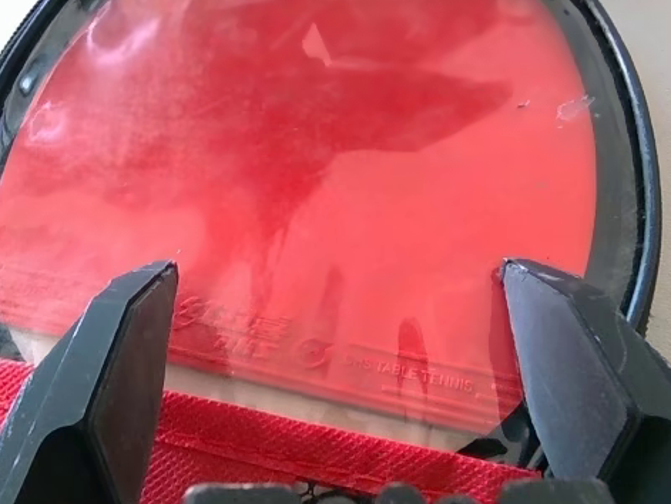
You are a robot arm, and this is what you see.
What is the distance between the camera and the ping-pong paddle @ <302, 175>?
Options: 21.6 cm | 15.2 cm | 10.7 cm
15.2 cm
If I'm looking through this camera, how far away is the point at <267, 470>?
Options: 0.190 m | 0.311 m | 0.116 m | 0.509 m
0.116 m
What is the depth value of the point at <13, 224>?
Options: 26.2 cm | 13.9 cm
13.9 cm
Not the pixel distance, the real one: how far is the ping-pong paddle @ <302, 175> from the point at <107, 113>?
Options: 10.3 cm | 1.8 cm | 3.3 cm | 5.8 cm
5.8 cm
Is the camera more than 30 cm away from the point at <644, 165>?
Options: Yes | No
No
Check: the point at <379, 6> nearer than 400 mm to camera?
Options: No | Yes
Yes
